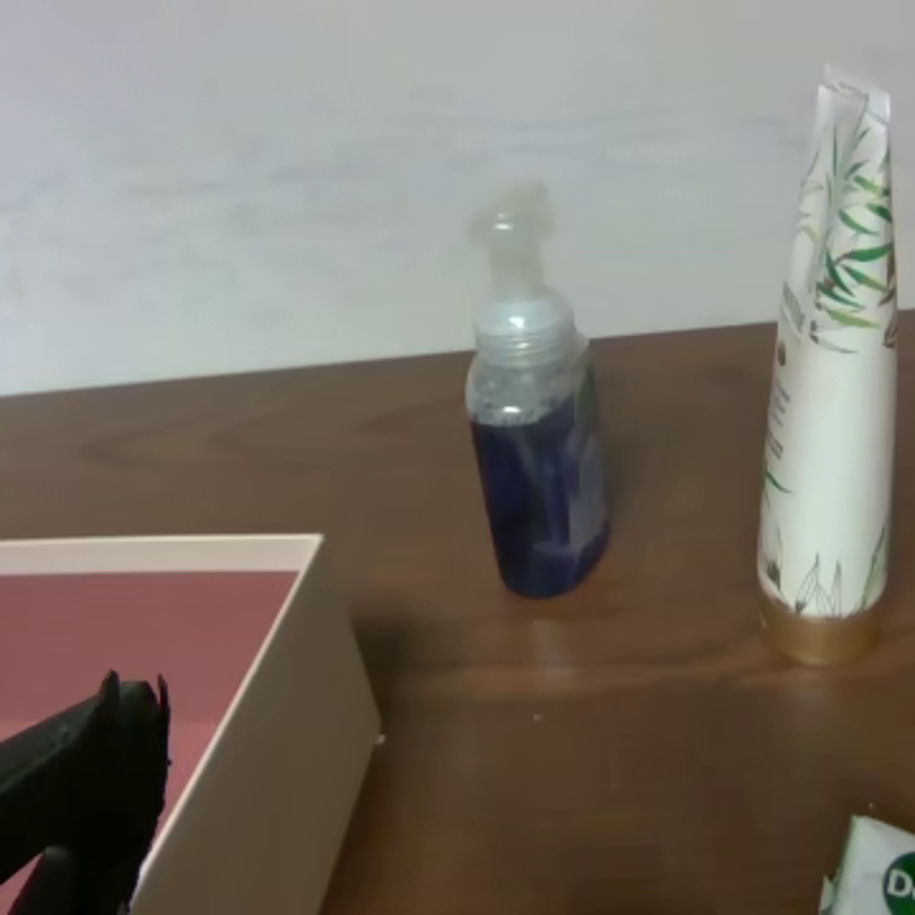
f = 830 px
Which has less clearance from the photo's top edge, the soap packet at pixel <906, 875> or the bottle at pixel <532, 392>?
Answer: the bottle
Moving straight at a fixed speed, which of the bottle at pixel <532, 392> or the soap packet at pixel <906, 875> would take the camera more seconds to touch?
Answer: the bottle
If a ripple spread out evenly in all directions from the camera, which object would it pass second, the bottle at pixel <532, 392> or the soap packet at pixel <906, 875>?
Answer: the bottle
If the robot clears objects from left to right in the image, which does it pick first, the bottle at pixel <532, 392> or the soap packet at pixel <906, 875>?
Answer: the bottle
Counting everything to the gripper's right as seen by the camera, is the soap packet at pixel <906, 875> one of the things counted?
Answer: yes
